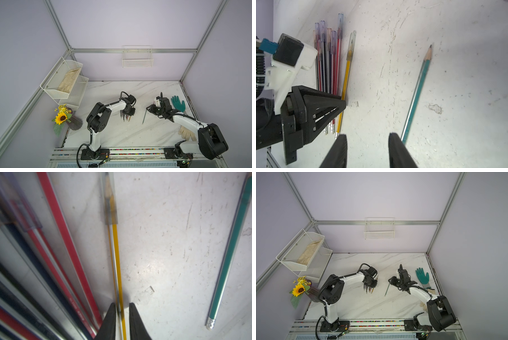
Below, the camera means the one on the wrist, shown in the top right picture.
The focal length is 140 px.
Q1. Are my finger tips less than 5 cm off from the green pencil at (x=415, y=92)? Answer yes or no.
A1. no

